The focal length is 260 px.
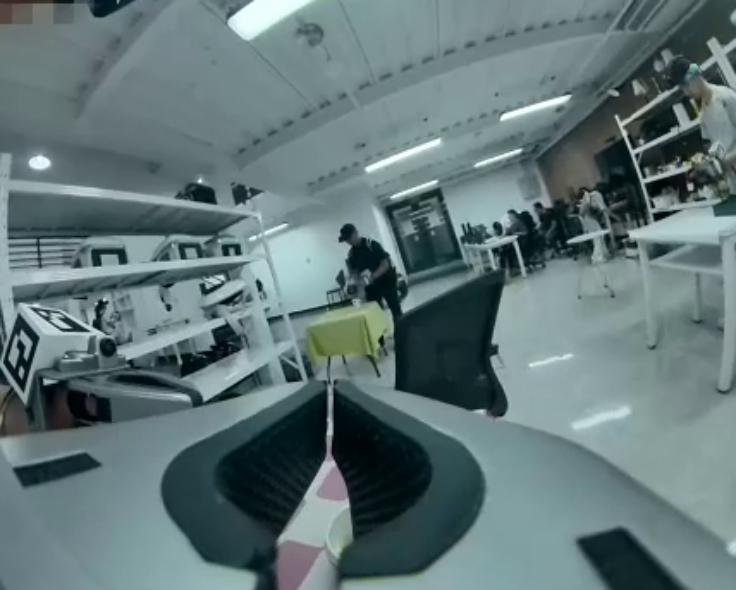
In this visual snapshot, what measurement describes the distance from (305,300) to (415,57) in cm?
435.8

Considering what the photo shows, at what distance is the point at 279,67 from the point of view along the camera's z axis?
1636 mm

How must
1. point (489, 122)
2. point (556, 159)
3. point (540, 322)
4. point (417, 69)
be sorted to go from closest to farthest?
point (417, 69), point (540, 322), point (489, 122), point (556, 159)

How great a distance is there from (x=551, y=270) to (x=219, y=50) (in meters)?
5.56

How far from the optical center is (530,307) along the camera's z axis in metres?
3.15

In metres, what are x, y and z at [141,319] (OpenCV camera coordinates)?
(-4.711, 0.678, 4.338)

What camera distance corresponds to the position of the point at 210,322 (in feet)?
5.08

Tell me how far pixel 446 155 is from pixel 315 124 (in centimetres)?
297.3

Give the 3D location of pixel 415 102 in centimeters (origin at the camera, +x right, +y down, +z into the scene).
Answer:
(69.9, -248.5, 286.9)

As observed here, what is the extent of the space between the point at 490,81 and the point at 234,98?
329.3cm

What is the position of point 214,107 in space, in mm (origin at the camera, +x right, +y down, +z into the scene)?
(-1425, -1752, 1796)

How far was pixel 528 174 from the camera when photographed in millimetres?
4740

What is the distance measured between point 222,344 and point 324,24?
119.84 inches

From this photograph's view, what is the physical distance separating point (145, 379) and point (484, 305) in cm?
91.0

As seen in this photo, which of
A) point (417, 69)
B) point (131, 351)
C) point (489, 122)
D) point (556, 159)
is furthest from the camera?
point (556, 159)

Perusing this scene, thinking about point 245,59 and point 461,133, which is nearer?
point 245,59

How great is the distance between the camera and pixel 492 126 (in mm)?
4013

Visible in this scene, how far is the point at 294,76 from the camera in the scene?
1.81 m

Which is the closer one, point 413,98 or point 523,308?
point 413,98

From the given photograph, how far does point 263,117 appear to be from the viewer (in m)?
2.26

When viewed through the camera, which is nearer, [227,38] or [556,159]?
[227,38]

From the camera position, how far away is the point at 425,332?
72.9cm

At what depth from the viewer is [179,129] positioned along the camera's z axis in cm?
186.7
